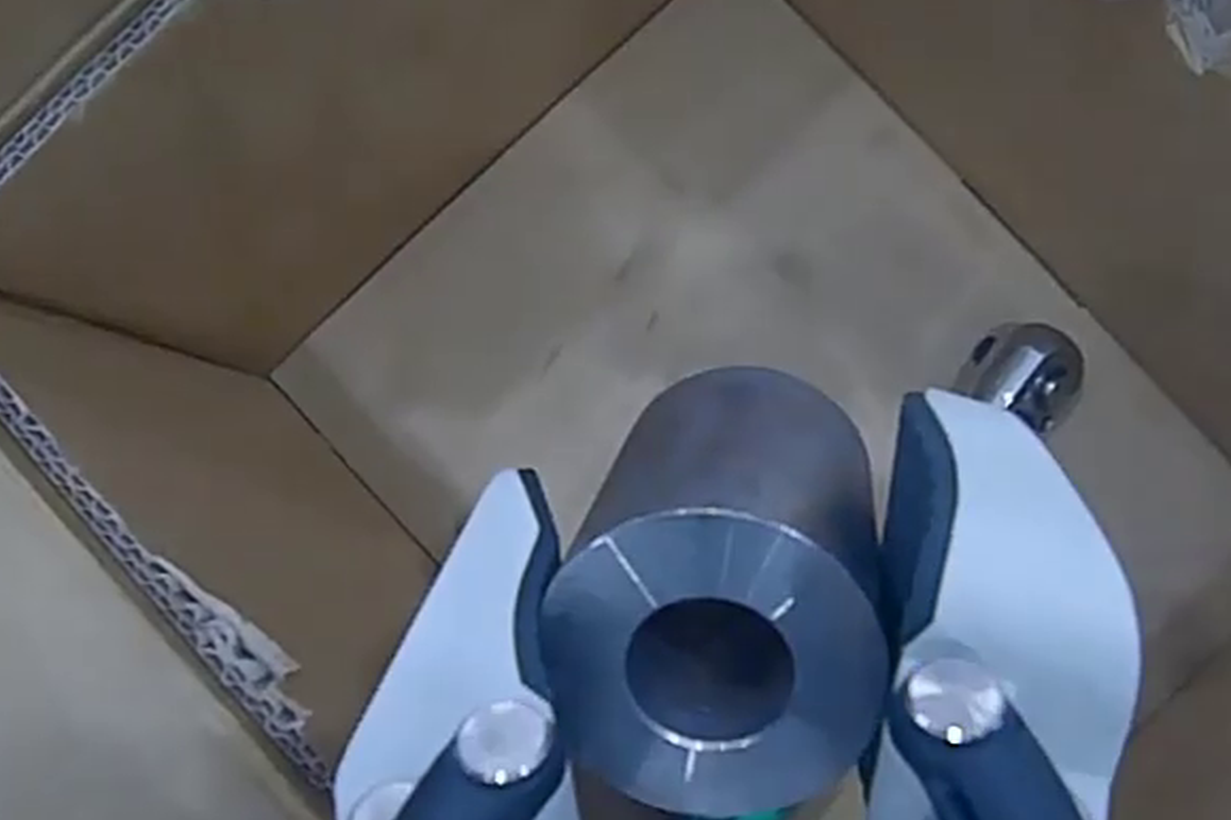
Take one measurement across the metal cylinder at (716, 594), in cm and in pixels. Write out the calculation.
Actual size ~ 3.6 cm
Endpoints: (544, 614), (877, 576)
Size in pixels = sqrt((877 - 544)**2 + (614 - 576)**2) = 335 px
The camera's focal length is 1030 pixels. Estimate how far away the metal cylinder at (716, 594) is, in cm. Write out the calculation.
Distance from the camera = focal length * actual size / size in pixels = 1030 * 3.6 / 335 = 11.1 cm
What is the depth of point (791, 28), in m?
0.35
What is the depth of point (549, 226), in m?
0.35
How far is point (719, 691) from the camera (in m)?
0.12
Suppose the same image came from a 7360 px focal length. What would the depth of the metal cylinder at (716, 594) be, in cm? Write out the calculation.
Distance from the camera = focal length * actual size / size in pixels = 7360 * 3.6 / 335 = 79.1 cm
